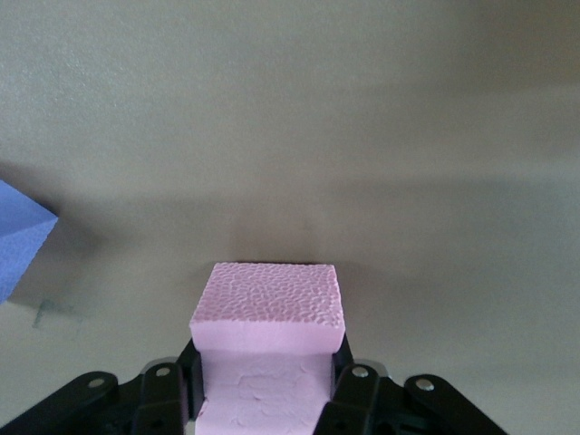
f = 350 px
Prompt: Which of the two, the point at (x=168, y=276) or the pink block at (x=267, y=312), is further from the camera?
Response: The point at (x=168, y=276)

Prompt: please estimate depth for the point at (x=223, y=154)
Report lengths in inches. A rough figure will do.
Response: 7 inches

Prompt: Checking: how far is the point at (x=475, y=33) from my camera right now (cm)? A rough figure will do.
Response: 17 centimeters

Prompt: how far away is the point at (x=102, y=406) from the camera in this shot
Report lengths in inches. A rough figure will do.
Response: 4 inches

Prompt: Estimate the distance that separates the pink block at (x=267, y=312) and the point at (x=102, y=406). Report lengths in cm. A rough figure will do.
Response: 6 centimeters

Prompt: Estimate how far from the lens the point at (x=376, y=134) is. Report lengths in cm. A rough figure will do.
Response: 18 centimeters

